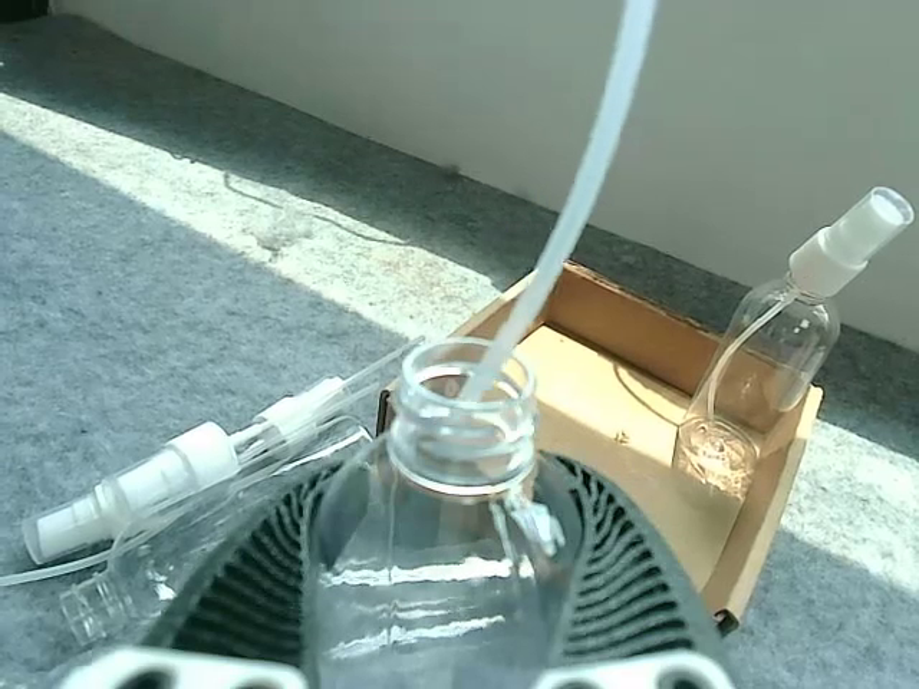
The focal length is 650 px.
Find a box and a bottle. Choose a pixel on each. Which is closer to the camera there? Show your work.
Box: pixel (621, 362), depth ≈ 36.3 cm
Bottle: pixel (783, 330), depth ≈ 27.2 cm
Compare the depths: 27.2 < 36.3
Closer to the camera: bottle
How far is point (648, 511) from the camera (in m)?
0.288
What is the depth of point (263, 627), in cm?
8.5
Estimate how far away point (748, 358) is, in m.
0.289
